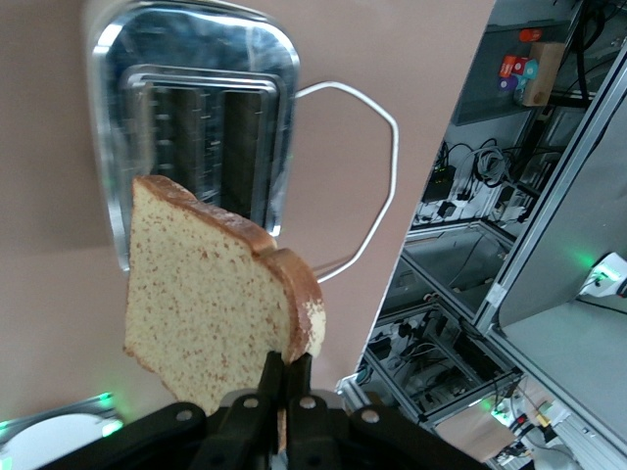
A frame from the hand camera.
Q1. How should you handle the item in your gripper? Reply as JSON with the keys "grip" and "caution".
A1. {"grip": "gentle, just firm enough to keep it from slipping", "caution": "it is soft, so squeezing hard could crush or tear it"}

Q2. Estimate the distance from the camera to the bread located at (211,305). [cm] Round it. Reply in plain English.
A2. It's about 17 centimetres away.

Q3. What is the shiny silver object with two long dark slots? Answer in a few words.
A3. A two-slot toaster

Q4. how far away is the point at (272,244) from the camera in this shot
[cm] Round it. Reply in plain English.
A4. Looks like 16 centimetres.

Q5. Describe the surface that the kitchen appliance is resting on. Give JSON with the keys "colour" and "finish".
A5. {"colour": "pinkish beige", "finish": "smooth and plain"}

